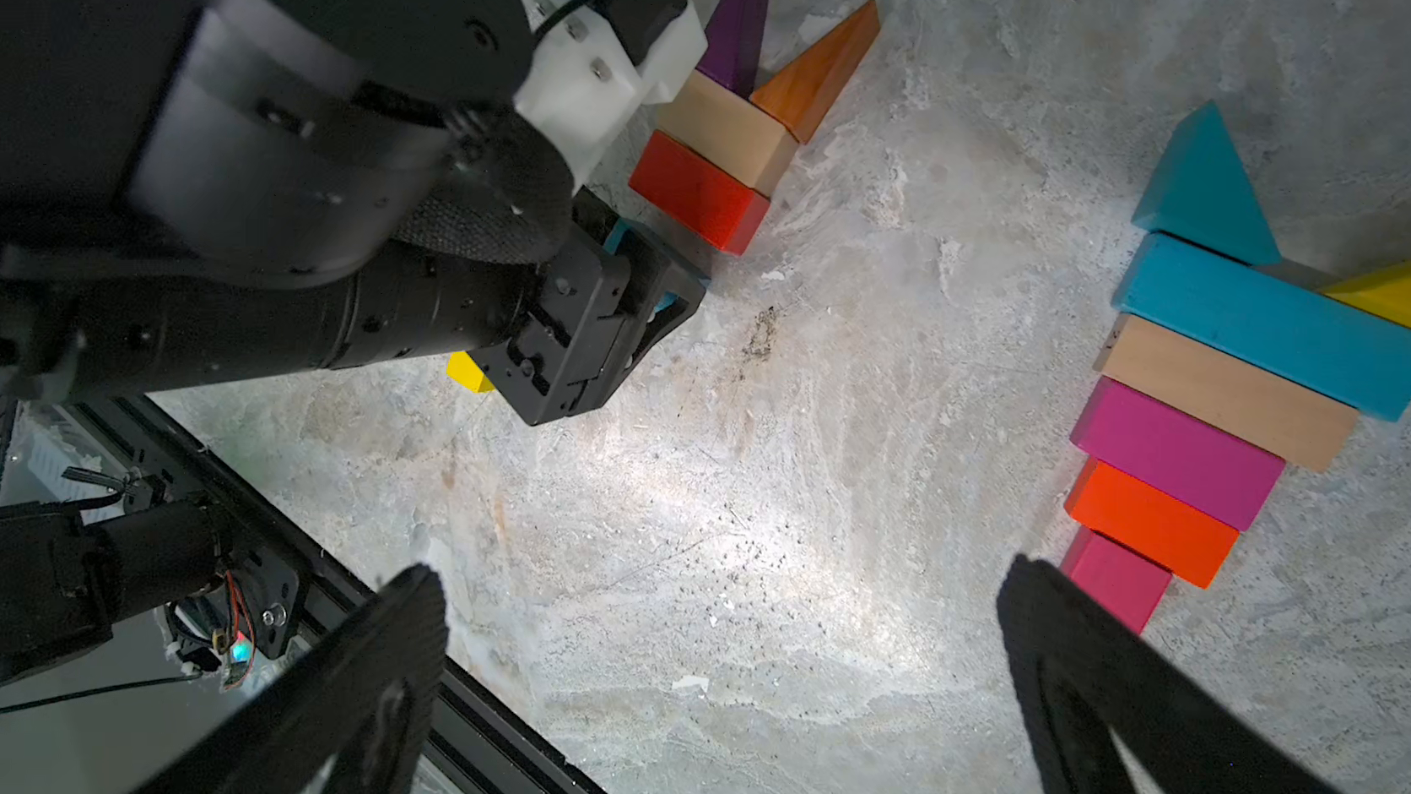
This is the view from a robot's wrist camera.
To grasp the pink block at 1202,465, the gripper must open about 2.8 cm.
